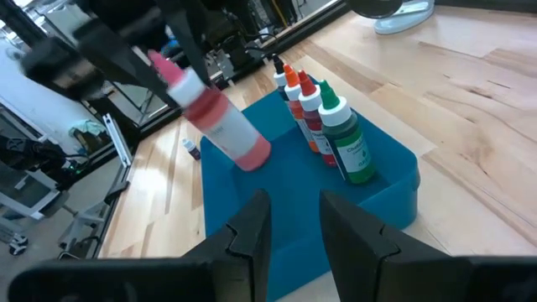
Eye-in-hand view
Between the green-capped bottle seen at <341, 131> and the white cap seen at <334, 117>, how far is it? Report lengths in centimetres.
1.6
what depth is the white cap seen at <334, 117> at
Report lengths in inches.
9.5
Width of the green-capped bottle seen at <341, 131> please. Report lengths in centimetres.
3.1
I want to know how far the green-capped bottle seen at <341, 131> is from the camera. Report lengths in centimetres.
24.7
